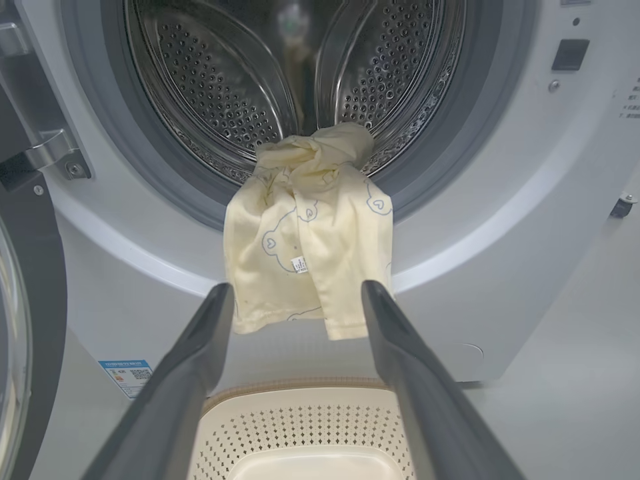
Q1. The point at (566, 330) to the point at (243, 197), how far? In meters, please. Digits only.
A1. 0.737

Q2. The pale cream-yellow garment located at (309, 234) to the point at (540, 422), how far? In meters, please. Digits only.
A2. 0.523

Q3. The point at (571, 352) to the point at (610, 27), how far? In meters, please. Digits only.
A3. 0.631

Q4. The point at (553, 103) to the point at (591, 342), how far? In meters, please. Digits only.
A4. 0.645

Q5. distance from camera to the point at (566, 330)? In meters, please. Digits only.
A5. 0.688

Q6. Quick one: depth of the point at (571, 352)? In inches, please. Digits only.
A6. 25.3

